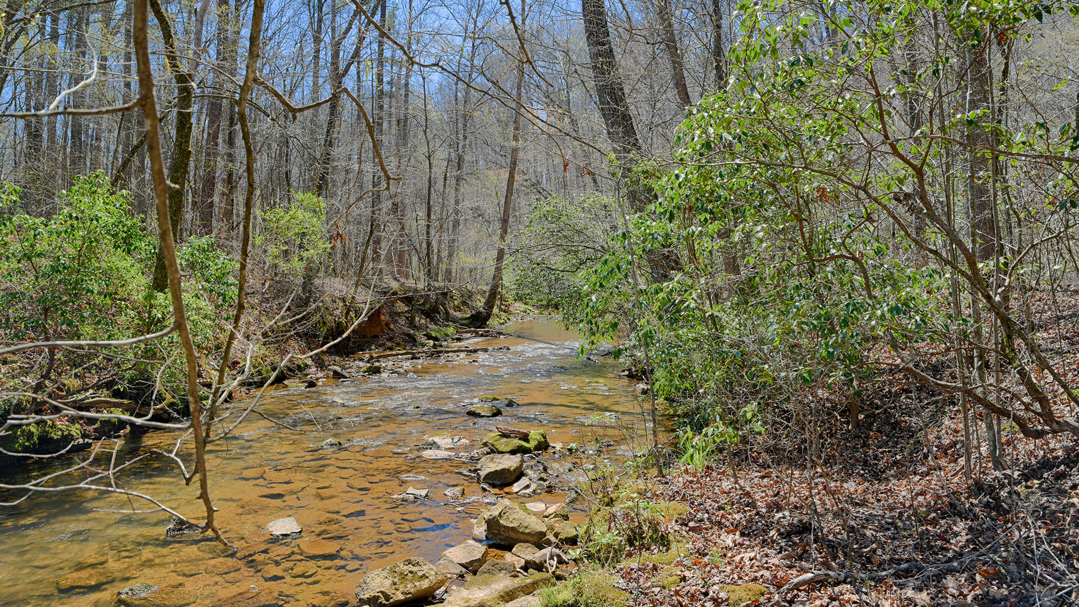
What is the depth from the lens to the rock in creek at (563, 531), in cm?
593.0
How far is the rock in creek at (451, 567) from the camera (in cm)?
544.5
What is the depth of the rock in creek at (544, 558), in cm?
541.0
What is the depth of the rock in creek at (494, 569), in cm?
523.8
